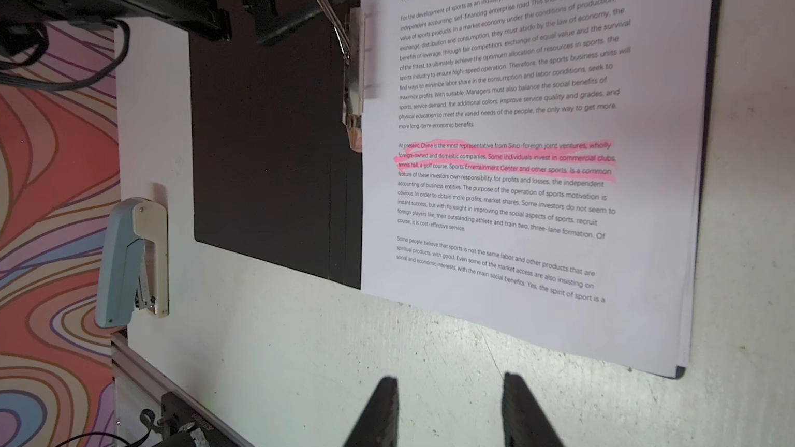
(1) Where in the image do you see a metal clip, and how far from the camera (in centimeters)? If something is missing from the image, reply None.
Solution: (352, 48), 27.2 cm
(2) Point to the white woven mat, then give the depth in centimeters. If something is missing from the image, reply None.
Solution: None
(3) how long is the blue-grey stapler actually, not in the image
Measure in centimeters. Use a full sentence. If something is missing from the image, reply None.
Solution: The real-world length of the blue-grey stapler comes to approximately 13.7 cm.
